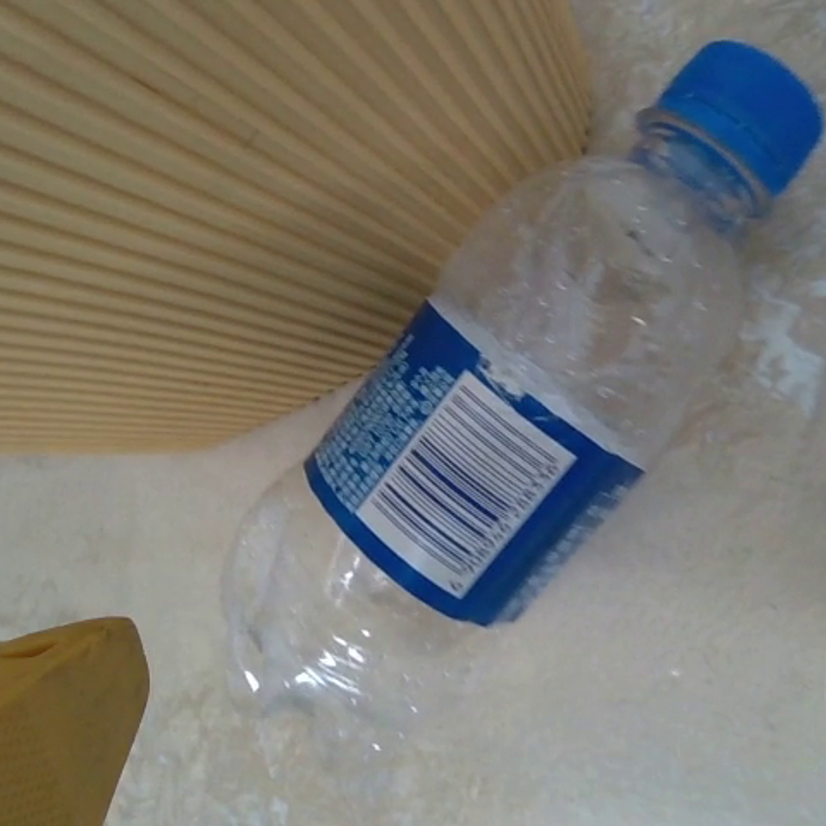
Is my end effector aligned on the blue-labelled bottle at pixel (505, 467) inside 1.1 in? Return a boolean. True
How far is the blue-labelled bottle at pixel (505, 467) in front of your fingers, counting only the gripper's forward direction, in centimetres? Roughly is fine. 3 cm
